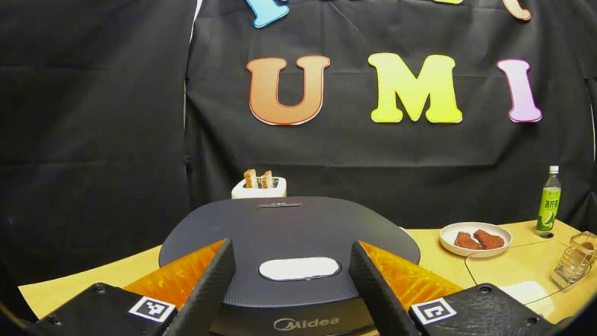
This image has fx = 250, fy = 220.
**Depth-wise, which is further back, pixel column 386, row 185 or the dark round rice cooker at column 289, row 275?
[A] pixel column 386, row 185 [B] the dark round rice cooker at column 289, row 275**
A

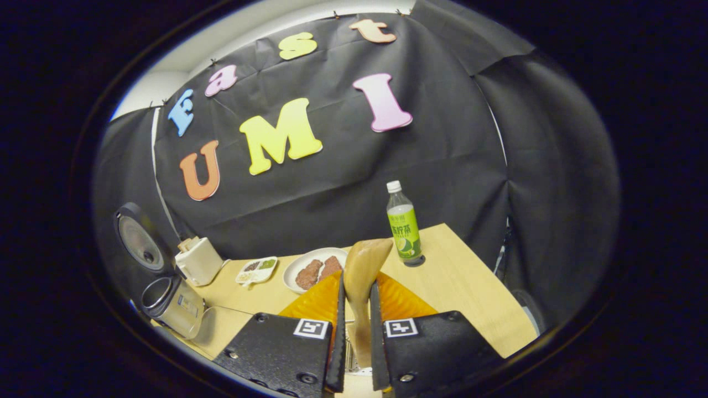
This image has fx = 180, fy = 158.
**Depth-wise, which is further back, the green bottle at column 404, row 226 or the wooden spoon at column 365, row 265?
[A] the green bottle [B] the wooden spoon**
A

